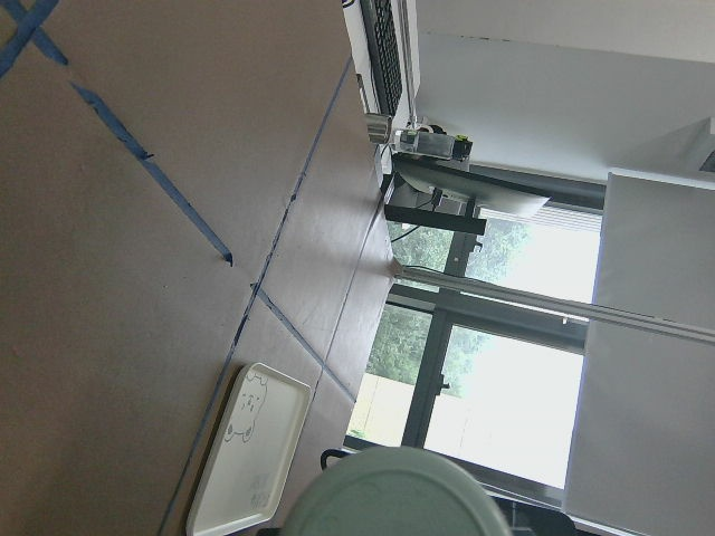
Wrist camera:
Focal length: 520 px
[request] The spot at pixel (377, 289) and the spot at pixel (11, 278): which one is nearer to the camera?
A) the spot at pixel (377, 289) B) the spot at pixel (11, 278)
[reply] B
